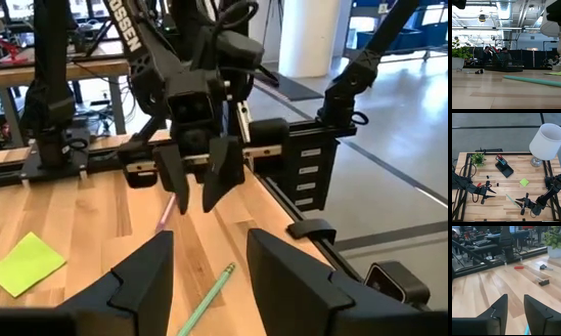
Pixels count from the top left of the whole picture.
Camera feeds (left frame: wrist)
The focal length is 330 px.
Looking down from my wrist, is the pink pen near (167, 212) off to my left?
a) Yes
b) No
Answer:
a)
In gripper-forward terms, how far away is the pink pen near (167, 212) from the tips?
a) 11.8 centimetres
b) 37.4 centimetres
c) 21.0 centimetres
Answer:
b)
